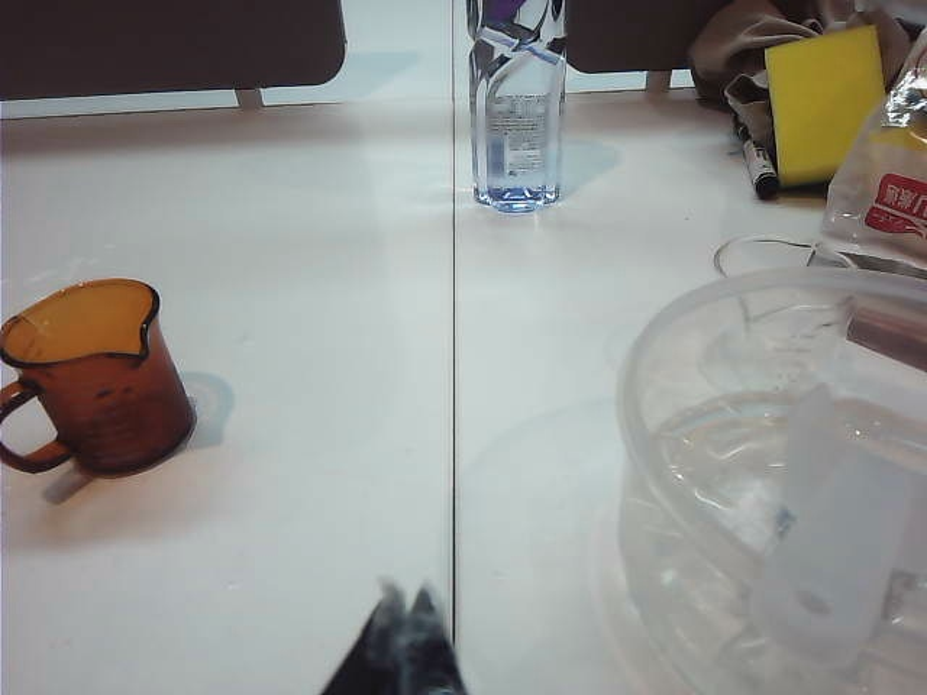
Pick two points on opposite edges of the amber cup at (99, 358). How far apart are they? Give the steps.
True size ≈ 8.2 cm
Edge pixels: (99, 280), (99, 478)
Size in the image = 478 - 280 = 198 px
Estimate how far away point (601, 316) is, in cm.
35.2
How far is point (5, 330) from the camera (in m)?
0.25
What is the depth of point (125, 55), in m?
0.60
